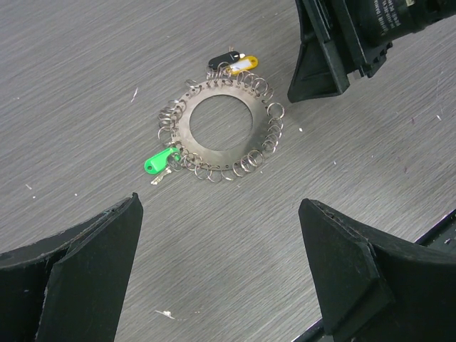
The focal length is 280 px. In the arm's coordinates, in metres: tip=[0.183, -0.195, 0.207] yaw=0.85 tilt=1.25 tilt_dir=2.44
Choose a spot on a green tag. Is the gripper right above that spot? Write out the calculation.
Green tag: pixel (155, 164)
Spot straight below the gripper: (230, 247)
Offset right in the picture ≈ -0.094 m
Offset up in the picture ≈ 0.101 m
Picture right, in the arm's axes = (cos(yaw), sin(yaw)) = (cos(0.85), sin(0.85)) = (0.660, 0.751)
Picture up, in the arm's axes = (-sin(yaw), cos(yaw)) = (-0.751, 0.660)
Move = offset right * picture right + offset up * picture up = -0.094 * (0.660, 0.751) + 0.101 * (-0.751, 0.660) = (-0.138, -0.004) m
New position = tip + move = (0.183, -0.195) + (-0.138, -0.004) = (0.045, -0.199) m
Distance to move = sqrt((-0.138)^2 + (-0.004)^2) = 0.138 m
Lined up (within 0.02 m)? 0.138 >= 0.02, so no
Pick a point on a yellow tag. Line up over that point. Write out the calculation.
Yellow tag: pixel (249, 62)
Spot straight below the gripper: (230, 247)
Offset right in the picture ≈ 0.030 m
Offset up in the picture ≈ 0.259 m
Picture right, in the arm's axes = (cos(yaw), sin(yaw)) = (cos(0.85), sin(0.85)) = (0.660, 0.751)
Picture up, in the arm's axes = (-sin(yaw), cos(yaw)) = (-0.751, 0.660)
Move = offset right * picture right + offset up * picture up = 0.030 * (0.660, 0.751) + 0.259 * (-0.751, 0.660) = (-0.175, 0.193) m
New position = tip + move = (0.183, -0.195) + (-0.175, 0.193) = (0.008, -0.002) m
Distance to move = sqrt((-0.175)^2 + 0.193^2) = 0.261 m
Lined up already (within 0.02 m)? 0.261 >= 0.02, so no
